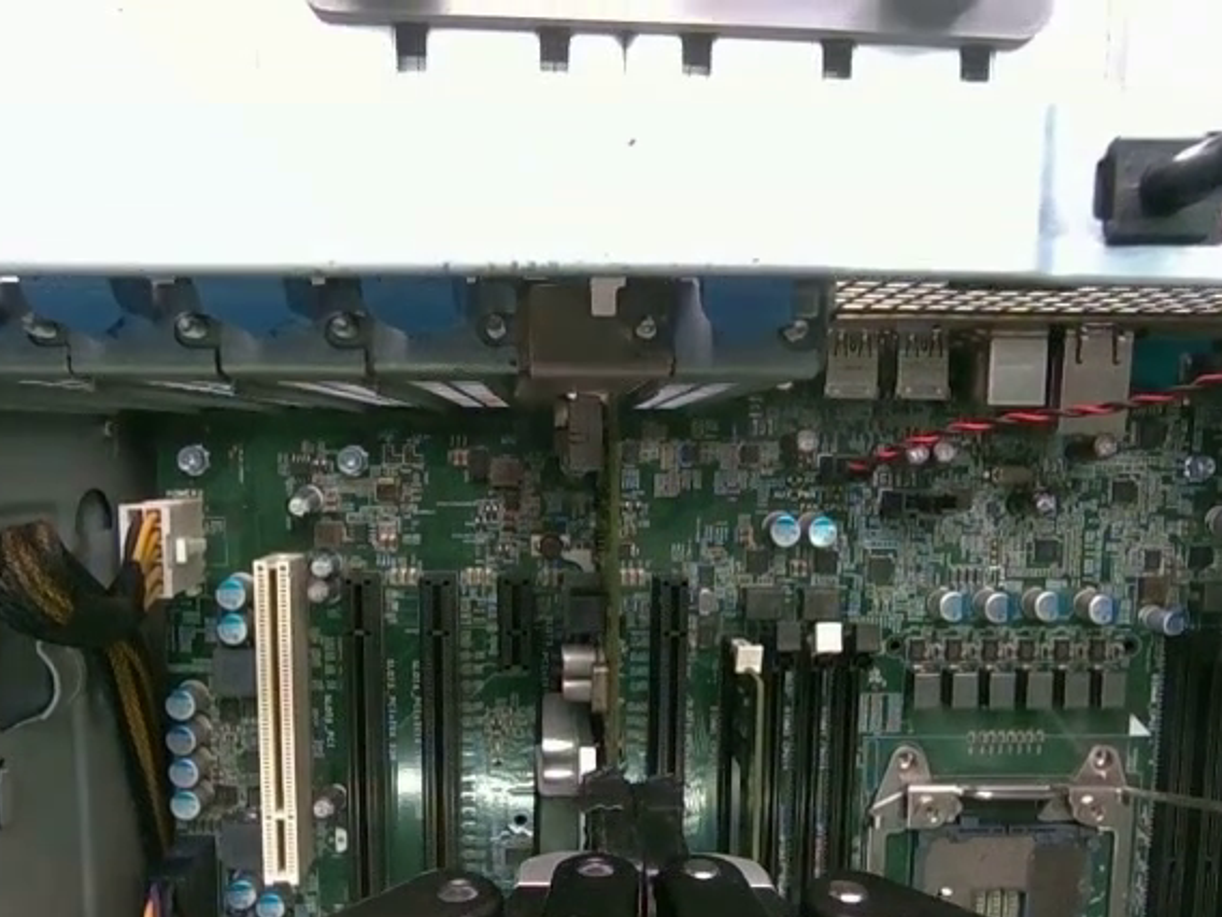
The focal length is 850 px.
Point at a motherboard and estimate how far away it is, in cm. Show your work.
Pixel: (885, 666)
Edge pixels: (168, 647), (1162, 666)
Apparent span = sqrt((1162 - 168)^2 + (666 - 647)^2) = 994 px
Actual span ≈ 27.4 cm
Depth = focal length * actual span / apparent span = 850 * 27.4 / 994 = 23.4 cm
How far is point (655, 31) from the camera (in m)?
0.23
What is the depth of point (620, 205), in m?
0.07
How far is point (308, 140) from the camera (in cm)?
7.2
